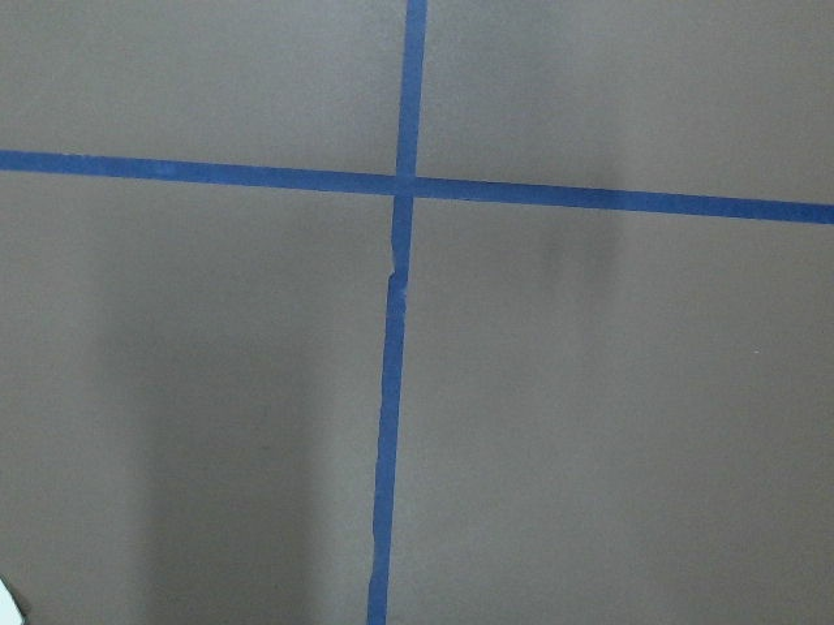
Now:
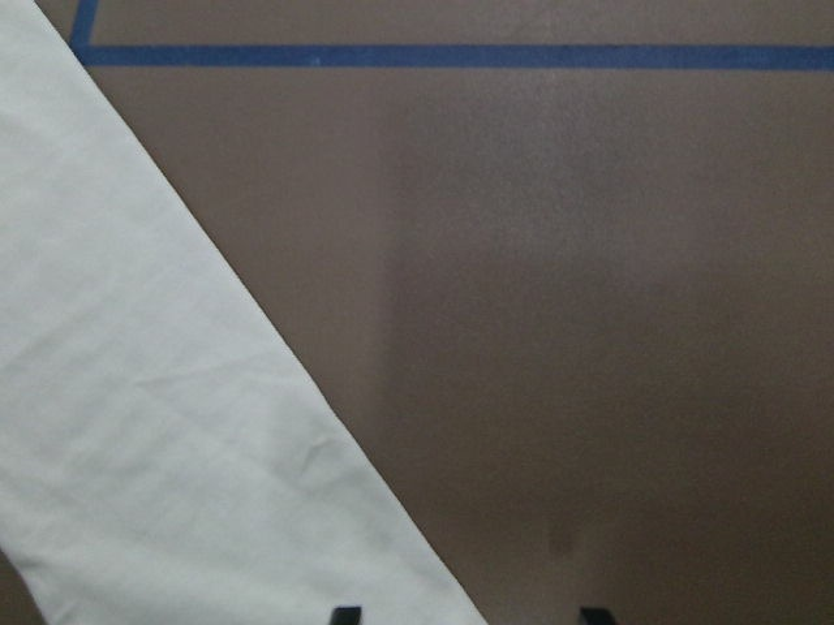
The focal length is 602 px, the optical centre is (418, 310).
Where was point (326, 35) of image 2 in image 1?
out of view
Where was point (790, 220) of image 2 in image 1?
[184, 298]
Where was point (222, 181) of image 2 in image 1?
out of view
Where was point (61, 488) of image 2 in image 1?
out of view
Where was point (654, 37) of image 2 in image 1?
[96, 151]
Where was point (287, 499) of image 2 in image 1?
out of view
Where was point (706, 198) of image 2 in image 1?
[129, 281]
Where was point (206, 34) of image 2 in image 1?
out of view
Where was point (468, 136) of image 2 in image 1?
out of view
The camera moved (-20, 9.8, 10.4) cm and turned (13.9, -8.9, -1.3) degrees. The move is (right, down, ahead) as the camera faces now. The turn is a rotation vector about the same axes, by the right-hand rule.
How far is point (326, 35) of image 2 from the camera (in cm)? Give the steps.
Match in image 1: out of view, so can't triangulate
Depth by eye ~ 24.7 cm
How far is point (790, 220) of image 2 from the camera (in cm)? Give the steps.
Match in image 1: (184, 298)
Lens distortion: small
Without the rotation = (184, 298) rotated by (-13.9, 8.9, 1.3) degrees = (281, 439)
Shift in x = 281 - 790 = -509 px
Pixels from centre = 281 - 418 = -137 px
Depth = (focal length * move right - pixels from centre * move ahead) / shift = (602 * (-20) - (-137) * 10.4) / (-509) = (-12040 - (-1424.8)) / (-509) = -10615.2 / (-509) = 20.9 cm
